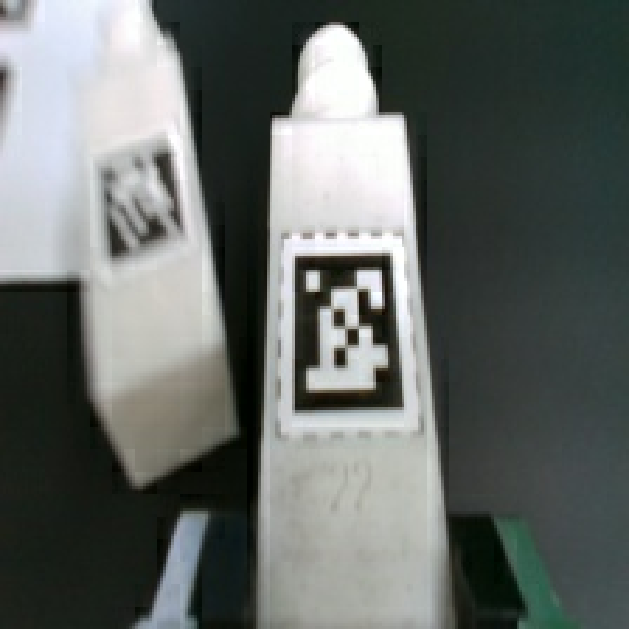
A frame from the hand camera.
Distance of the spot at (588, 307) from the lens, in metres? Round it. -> Somewhere near 0.15 metres.
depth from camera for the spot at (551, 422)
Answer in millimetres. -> Its depth is about 136 millimetres.
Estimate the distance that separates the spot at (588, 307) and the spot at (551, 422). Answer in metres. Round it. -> 0.03 metres or so.
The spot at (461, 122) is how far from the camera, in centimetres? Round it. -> 18 centimetres or so.
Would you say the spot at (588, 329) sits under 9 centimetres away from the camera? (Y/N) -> N
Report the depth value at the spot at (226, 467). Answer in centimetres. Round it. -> Roughly 13 centimetres.
